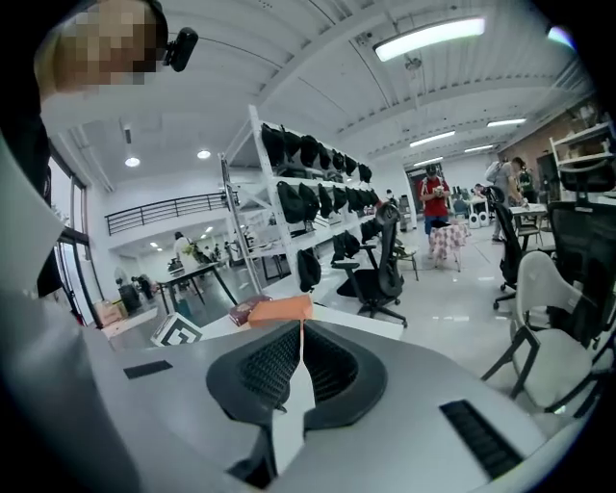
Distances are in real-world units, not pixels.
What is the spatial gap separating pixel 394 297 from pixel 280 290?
966 mm

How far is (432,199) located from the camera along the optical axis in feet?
5.813

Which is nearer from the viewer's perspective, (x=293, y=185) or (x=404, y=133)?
(x=293, y=185)

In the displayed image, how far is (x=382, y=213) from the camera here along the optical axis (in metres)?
1.041

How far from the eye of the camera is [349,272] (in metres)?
1.159

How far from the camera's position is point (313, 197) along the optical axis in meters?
0.906

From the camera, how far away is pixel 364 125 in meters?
2.256

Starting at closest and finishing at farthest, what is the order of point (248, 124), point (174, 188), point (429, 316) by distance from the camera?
point (248, 124)
point (429, 316)
point (174, 188)

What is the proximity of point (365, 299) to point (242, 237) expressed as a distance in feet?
3.931

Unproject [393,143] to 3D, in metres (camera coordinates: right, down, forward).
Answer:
(2.548, -3.031, 3.378)

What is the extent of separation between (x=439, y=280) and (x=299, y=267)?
198.5 centimetres

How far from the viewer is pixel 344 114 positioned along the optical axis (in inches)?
78.92

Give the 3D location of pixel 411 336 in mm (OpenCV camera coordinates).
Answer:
(919, 780, 993)

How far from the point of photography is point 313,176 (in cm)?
136.7

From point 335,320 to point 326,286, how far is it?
56.9cm

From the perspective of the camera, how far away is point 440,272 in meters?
1.677

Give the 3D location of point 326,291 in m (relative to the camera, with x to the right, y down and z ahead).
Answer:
(0.147, 0.315, 1.014)

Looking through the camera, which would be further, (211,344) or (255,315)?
(255,315)

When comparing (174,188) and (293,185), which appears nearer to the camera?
(293,185)

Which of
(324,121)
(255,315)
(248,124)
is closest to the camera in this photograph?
(255,315)

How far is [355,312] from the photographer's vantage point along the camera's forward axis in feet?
4.470

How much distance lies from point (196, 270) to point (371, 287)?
1.778 m

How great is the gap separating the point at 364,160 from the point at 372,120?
199.1cm
